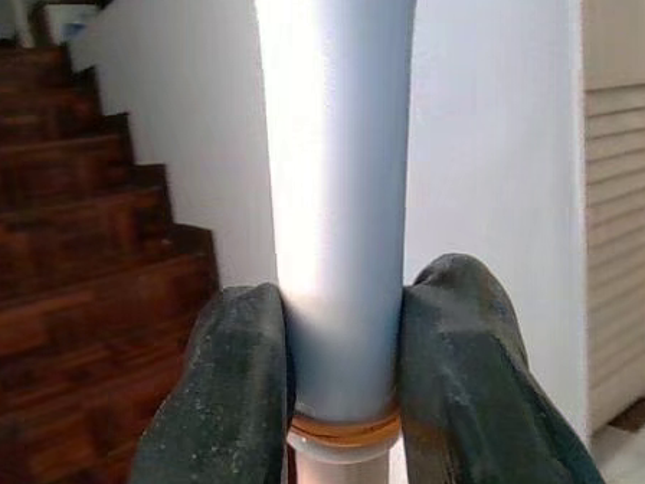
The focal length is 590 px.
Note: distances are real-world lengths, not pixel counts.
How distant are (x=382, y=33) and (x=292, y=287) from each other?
3.9 cm

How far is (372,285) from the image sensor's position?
87mm

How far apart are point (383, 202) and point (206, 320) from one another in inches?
1.53

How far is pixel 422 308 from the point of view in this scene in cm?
8.8

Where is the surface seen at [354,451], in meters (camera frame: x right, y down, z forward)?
(0.006, 0.036, 0.099)

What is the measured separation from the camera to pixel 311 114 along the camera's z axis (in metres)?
0.081

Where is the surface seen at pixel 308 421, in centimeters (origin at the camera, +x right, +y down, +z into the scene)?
(-0.2, 2.9, 9.3)

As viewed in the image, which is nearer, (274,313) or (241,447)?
(241,447)

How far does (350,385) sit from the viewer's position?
90 millimetres

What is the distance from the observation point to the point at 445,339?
7.7 cm

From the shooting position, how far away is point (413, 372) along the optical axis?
0.260 ft

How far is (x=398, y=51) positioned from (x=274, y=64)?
0.056 feet

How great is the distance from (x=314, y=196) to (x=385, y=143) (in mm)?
13

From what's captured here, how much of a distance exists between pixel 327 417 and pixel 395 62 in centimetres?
5.4

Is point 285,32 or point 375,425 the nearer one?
point 285,32

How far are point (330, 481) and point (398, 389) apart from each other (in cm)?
2.5

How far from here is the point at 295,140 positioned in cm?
8.3

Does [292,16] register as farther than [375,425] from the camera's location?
No

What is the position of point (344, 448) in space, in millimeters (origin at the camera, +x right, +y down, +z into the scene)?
(4, 35, 97)

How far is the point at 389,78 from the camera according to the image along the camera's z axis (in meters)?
0.079

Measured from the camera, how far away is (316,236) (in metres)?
0.088
